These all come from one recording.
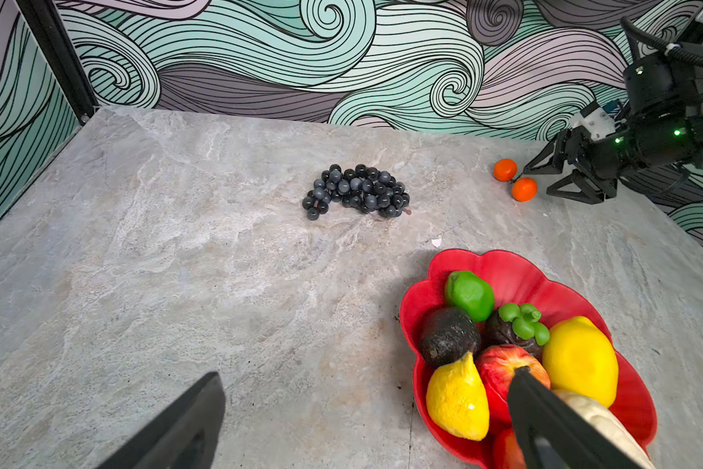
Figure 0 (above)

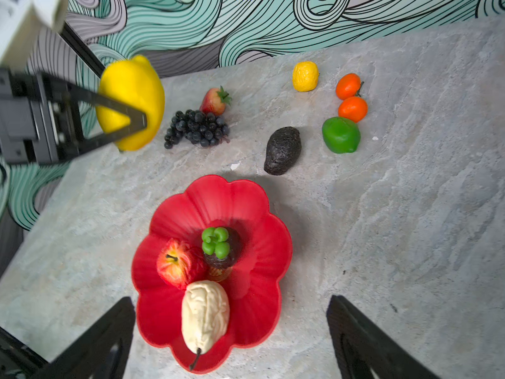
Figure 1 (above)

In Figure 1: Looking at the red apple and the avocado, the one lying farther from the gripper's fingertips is the avocado.
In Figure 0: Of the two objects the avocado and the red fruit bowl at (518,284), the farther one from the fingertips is the red fruit bowl.
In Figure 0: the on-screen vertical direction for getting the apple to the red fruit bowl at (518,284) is up
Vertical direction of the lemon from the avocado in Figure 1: up
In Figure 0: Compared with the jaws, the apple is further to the right in the image.
